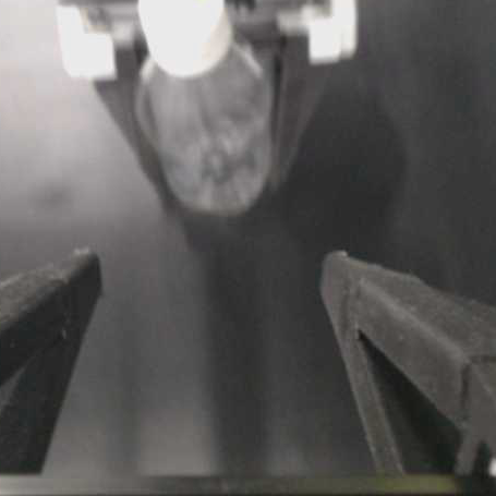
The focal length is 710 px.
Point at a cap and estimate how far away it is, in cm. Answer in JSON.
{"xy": [180, 19], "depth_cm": 25.1}
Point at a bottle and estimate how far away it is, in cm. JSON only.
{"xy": [210, 136], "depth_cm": 32.4}
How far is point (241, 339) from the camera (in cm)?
42.1
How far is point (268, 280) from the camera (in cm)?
42.7
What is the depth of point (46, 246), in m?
0.445
